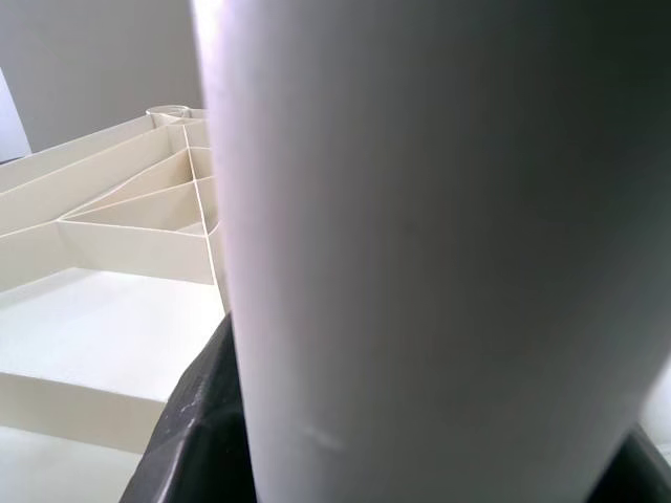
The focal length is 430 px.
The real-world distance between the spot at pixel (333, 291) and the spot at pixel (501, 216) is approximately 0.8 inches.
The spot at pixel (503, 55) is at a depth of 1.6 inches.
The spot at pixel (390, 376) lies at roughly 2.1 inches from the camera.
